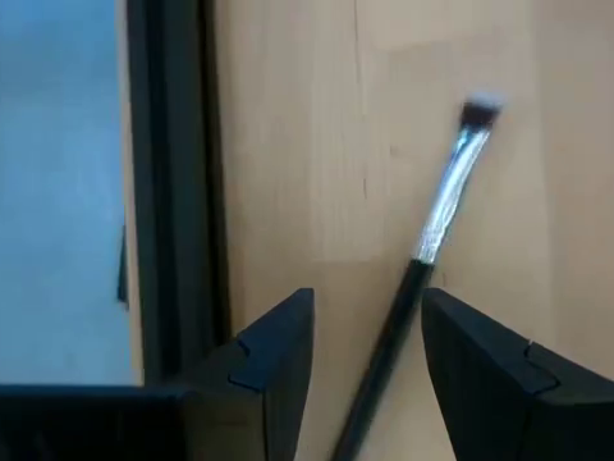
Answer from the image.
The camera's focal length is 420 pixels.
Estimate how far pixel <266, 155> lies from pixel <81, 288> in the physical scene. No need to be exact. Reply in plain English.
As the crow flies, pixel <81, 288> to pixel <266, 155> is 102mm.
Is pixel <600, 273> more remote from the camera than pixel <266, 155>? Yes or no?
No
What's the camera's distance to pixel <347, 301>? No need to be exact. Reply in plain English.
In camera coordinates, pixel <347, 301> has a depth of 141mm.
From this vantage point, how far off is pixel <81, 288>? No need to be exact. Reply in plain English.
The estimated depth of pixel <81, 288> from the camera is 183mm.
distance from camera to pixel <321, 293>? No need to be exact. Reply in plain English.
Pixel <321, 293> is at a depth of 144mm.
How much deeper does pixel <101, 46> sit in the image than pixel <496, 281>? No need to be exact. Reply in plain English.
Taking pixel <496, 281> as the reference, pixel <101, 46> is farther away by 50mm.
